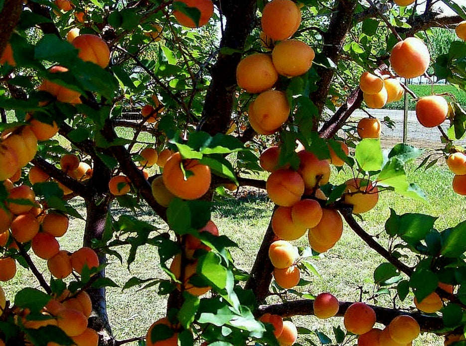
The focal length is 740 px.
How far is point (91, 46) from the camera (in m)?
0.752
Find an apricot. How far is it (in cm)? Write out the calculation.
Position in the image: (191, 178)
Edges: (164, 166), (208, 188)
Span in pixels = sqrt((208 - 164)**2 + (188 - 166)**2) = 49 px
Real span ~ 4.8 cm
Depth = focal length * real span / span in pixels = 740 * 4.8 / 49 = 72.5 cm
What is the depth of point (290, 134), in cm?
79.0
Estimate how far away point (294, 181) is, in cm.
81.6
